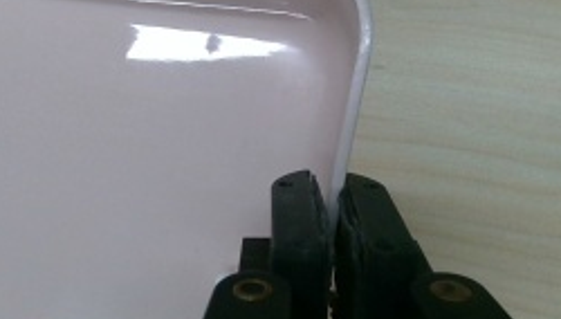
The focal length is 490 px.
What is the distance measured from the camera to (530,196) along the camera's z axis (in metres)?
0.198

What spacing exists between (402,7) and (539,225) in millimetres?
110

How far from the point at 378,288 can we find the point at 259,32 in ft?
0.390

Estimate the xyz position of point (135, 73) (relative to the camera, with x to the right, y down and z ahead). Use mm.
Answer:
(-54, -32, 185)

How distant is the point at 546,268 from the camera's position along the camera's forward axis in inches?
7.62

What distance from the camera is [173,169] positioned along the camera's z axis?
0.179 meters

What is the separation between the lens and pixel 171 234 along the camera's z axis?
0.176 metres

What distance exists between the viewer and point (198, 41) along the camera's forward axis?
0.180 metres

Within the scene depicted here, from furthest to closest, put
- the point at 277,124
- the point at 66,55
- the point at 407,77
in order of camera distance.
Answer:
1. the point at 407,77
2. the point at 66,55
3. the point at 277,124

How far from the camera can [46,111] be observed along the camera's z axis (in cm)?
19.2

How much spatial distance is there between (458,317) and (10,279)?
17.8cm

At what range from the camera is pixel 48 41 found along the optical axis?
0.638ft

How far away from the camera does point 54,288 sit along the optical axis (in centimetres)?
18.2

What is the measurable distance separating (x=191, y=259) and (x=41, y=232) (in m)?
0.062

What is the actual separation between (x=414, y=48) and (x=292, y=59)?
7.3 centimetres

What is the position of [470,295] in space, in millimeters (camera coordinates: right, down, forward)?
(28, 20, 71)

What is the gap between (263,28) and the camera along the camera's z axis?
173 mm

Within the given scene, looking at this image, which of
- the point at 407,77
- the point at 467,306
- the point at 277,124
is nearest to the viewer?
the point at 467,306

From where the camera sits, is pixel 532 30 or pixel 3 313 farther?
pixel 532 30

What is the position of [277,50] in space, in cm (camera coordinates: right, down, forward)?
(-0.1, -3.8, 17.2)

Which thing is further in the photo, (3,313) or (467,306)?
(3,313)

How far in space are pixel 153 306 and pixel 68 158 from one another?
0.217 feet

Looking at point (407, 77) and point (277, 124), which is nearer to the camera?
point (277, 124)
